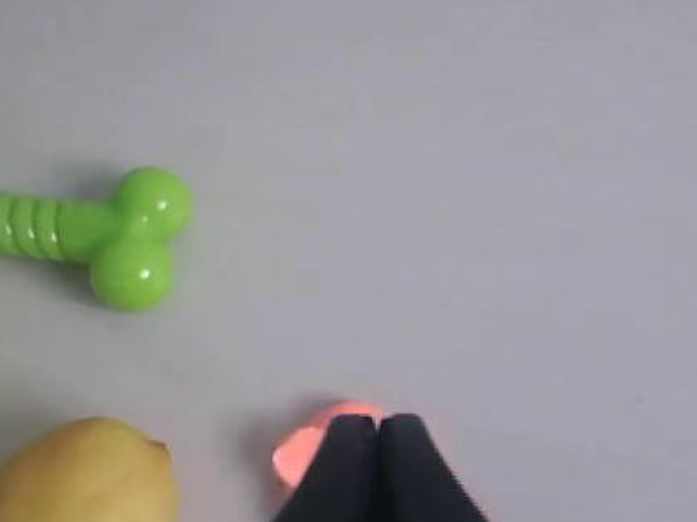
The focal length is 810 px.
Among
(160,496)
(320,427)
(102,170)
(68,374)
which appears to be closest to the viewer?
(160,496)

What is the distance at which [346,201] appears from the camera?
33.7 centimetres

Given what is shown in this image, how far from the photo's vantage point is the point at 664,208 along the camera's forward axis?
0.318m

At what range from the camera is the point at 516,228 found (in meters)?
0.323

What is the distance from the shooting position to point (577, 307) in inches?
12.16

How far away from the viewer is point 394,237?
0.328 metres

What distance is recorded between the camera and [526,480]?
29.0 centimetres

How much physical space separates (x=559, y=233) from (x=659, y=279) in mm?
41

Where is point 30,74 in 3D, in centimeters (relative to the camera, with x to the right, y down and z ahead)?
(-14.8, -8.7, 38.4)

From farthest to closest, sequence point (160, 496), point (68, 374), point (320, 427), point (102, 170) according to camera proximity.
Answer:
point (102, 170) > point (68, 374) > point (320, 427) > point (160, 496)

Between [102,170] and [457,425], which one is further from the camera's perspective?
[102,170]

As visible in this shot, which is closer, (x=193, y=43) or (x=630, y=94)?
(x=630, y=94)

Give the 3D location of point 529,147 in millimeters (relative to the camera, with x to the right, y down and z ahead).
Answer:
(75, -47, 335)

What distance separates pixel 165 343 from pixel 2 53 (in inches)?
6.77

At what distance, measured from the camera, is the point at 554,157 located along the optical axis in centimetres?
33.2

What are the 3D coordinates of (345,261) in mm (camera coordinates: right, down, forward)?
(-1, 0, 328)

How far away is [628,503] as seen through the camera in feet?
0.927

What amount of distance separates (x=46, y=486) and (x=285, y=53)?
0.210m

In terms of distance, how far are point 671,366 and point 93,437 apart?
0.670ft

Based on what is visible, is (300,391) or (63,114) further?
(63,114)

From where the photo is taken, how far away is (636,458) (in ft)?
0.943

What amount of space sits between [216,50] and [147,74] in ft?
0.110

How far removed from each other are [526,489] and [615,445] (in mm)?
36
